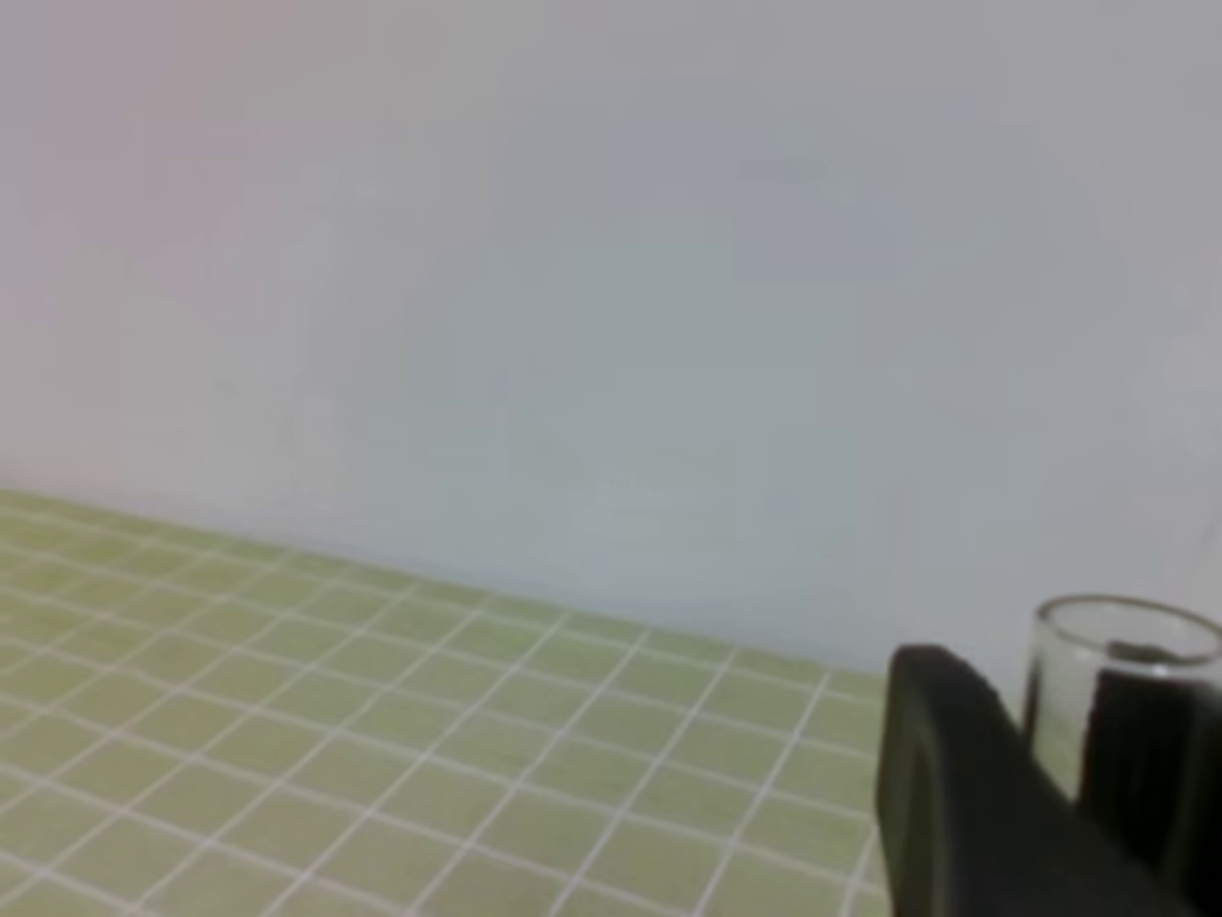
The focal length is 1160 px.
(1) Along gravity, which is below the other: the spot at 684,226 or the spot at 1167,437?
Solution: It's the spot at 1167,437.
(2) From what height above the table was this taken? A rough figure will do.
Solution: The camera is at 306 millimeters.
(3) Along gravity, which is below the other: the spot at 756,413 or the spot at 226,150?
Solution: The spot at 756,413 is lower.
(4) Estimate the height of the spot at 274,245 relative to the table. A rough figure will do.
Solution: Its height is 184 millimeters.
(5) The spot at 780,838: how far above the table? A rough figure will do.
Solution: It's 0 millimeters up.
